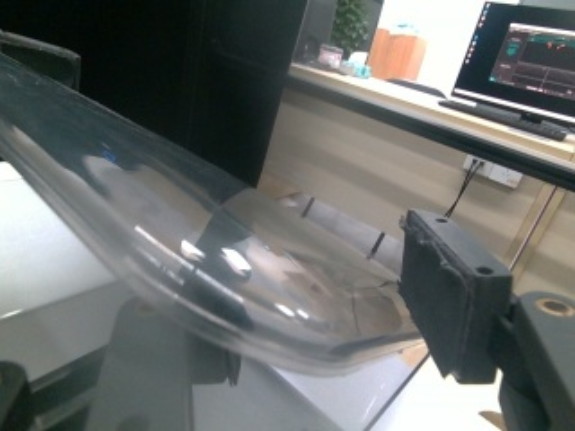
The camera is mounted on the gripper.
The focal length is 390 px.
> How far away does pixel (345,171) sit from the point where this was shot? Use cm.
around 156.4 cm
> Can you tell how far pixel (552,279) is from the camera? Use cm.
around 119.9 cm
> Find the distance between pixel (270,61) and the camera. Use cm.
around 123.9 cm
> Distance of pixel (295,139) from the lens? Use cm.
around 168.8 cm
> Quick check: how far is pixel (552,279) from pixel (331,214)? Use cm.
around 111.7 cm
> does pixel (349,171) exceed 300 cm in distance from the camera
no
